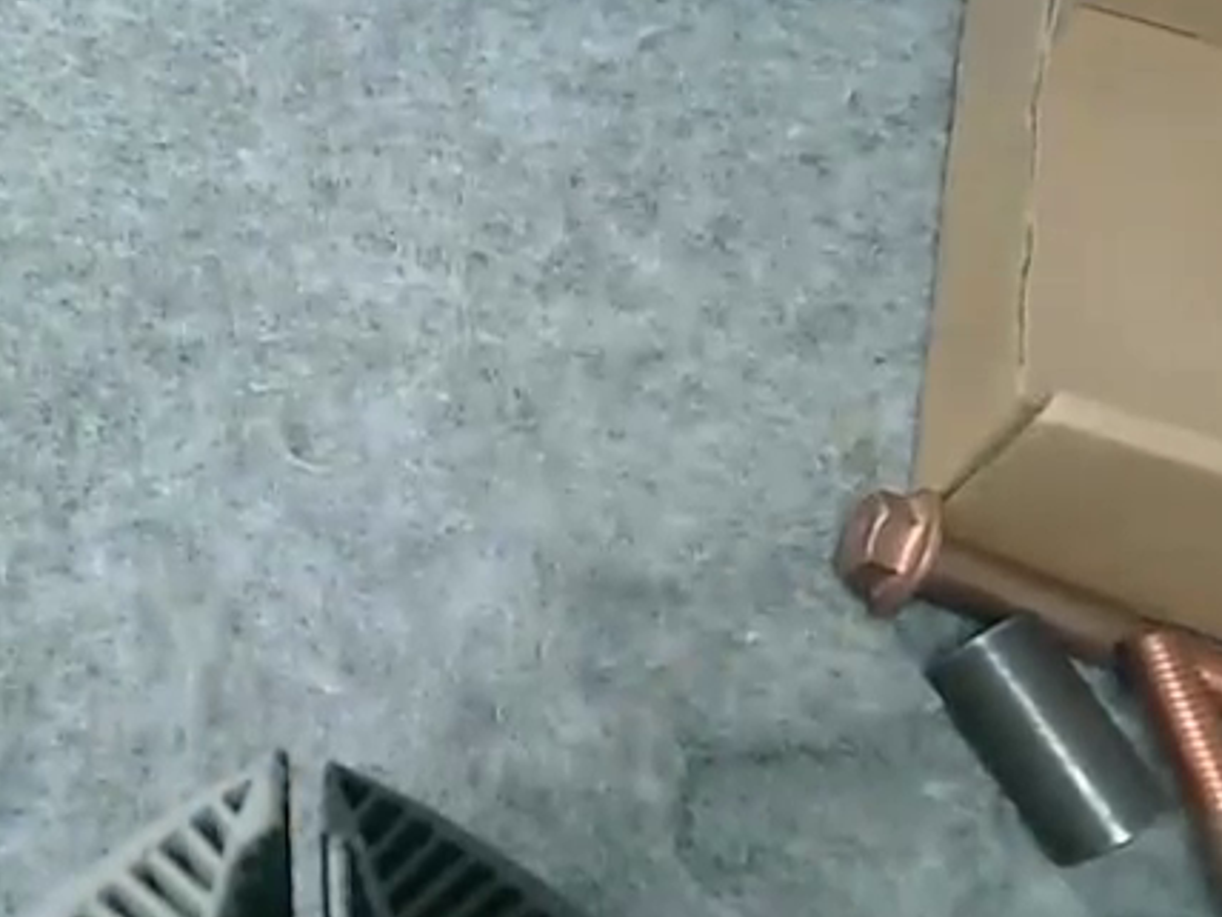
What's the depth to the sleeve at (1040, 741)? Looks like 7.2 inches.
What's the depth to the bolt at (1012, 584)? Looks like 7.8 inches.
Give an estimate of the distance between the sleeve at (1040, 741) and the bolt at (1012, 584). Approximately 1.1 inches.
